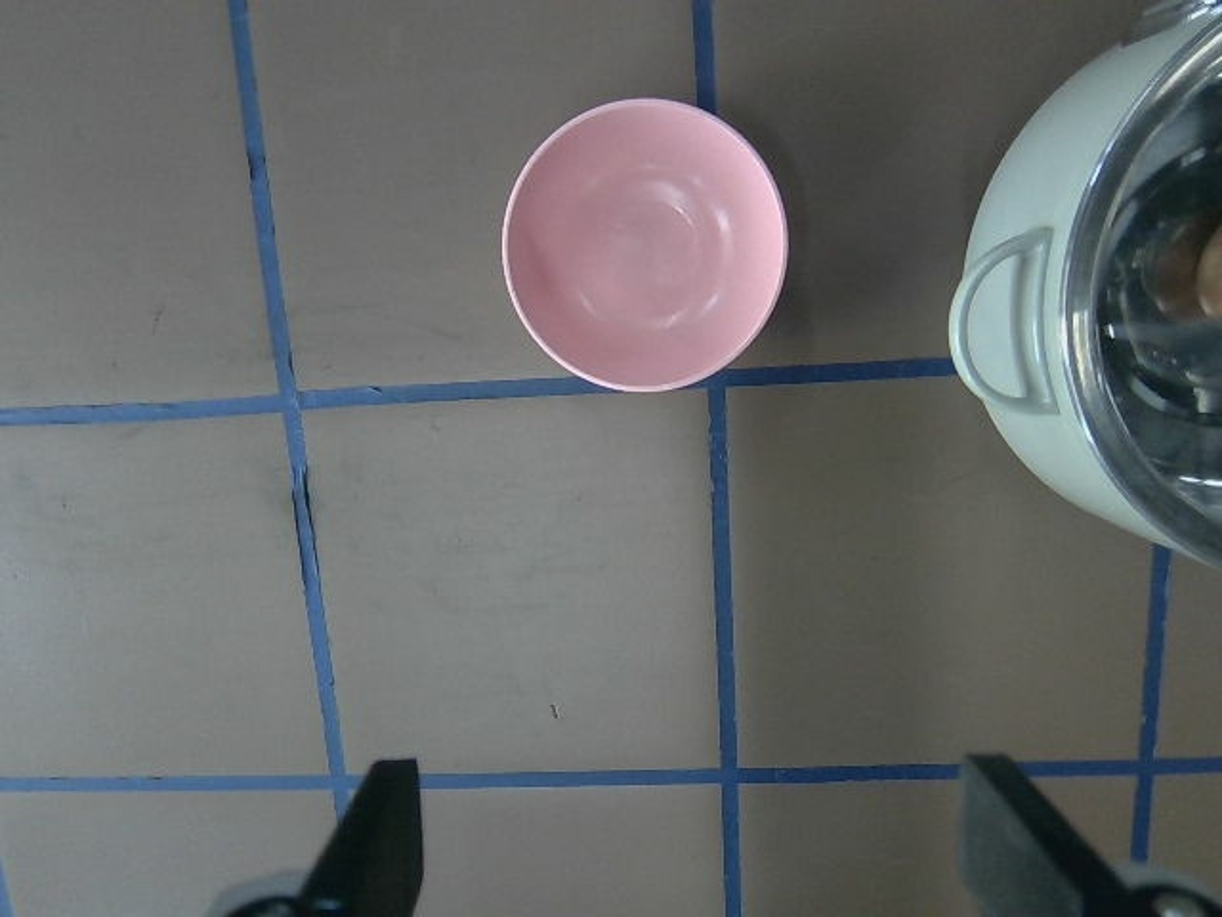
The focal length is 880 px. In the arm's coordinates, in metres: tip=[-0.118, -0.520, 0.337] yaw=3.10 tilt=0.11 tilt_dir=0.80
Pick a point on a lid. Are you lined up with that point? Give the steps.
Lid: pixel (1142, 258)
Spot straight below the gripper: (683, 452)
Gap right in the image ≈ 0.211 m
Gap up in the image ≈ 0.101 m
Image right, in the arm's axes = (cos(yaw), sin(yaw)) = (cos(3.10), sin(3.10)) = (-0.999, 0.042)
Image up, in the arm's axes = (-sin(yaw), cos(yaw)) = (-0.042, -0.999)
Move = gap right * image right + gap up * image up = 0.211 * (-0.999, 0.042) + 0.101 * (-0.042, -0.999) = (-0.215, -0.092) m
Target = tip + move = (-0.118, -0.520) + (-0.215, -0.092) = (-0.333, -0.612) m
Length of the move = sqrt((-0.215)^2 + (-0.092)^2) = 0.234 m
Lined up (within 0.02 m)? 0.234 >= 0.02, so no
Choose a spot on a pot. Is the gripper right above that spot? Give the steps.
Pot: pixel (1083, 314)
Spot straight below the gripper: (683, 452)
Gap right in the image ≈ 0.153 m
Gap up in the image ≈ 0.077 m
Image right, in the arm's axes = (cos(yaw), sin(yaw)) = (cos(3.10), sin(3.10)) = (-0.999, 0.042)
Image up, in the arm's axes = (-sin(yaw), cos(yaw)) = (-0.042, -0.999)
Move = gap right * image right + gap up * image up = 0.153 * (-0.999, 0.042) + 0.077 * (-0.042, -0.999) = (-0.156, -0.070) m
Target = tip + move = (-0.118, -0.520) + (-0.156, -0.070) = (-0.274, -0.590) m
Length of the move = sqrt((-0.156)^2 + (-0.070)^2) = 0.171 m
Lined up (within 0.02 m)? 0.171 >= 0.02, so no
